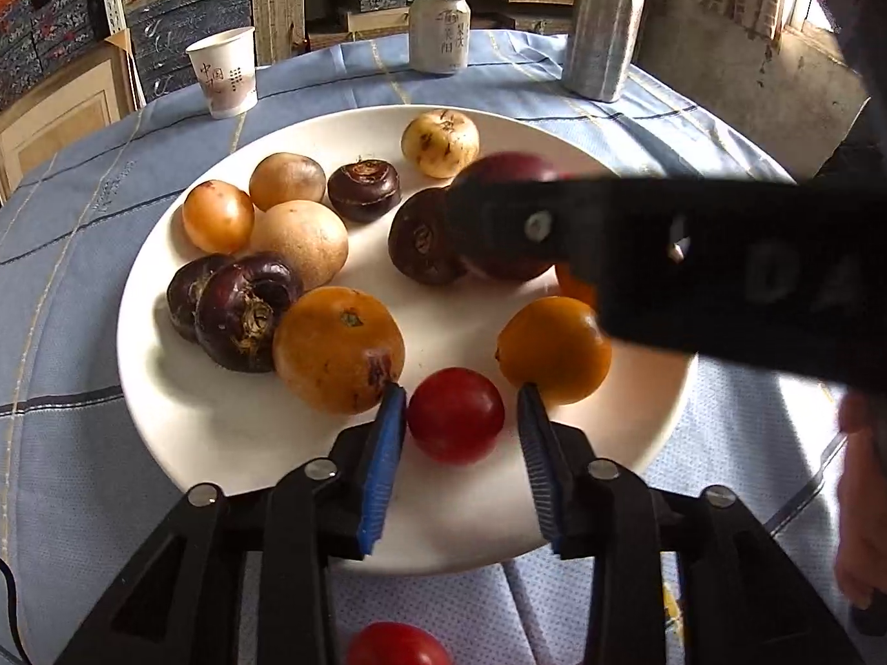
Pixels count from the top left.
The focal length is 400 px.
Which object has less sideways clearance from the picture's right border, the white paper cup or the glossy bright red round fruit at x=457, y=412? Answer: the glossy bright red round fruit
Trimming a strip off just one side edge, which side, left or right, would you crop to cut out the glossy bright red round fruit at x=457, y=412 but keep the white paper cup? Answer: right
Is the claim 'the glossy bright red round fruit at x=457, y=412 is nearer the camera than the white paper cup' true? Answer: yes
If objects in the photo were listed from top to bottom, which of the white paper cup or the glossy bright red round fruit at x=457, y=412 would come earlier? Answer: the white paper cup
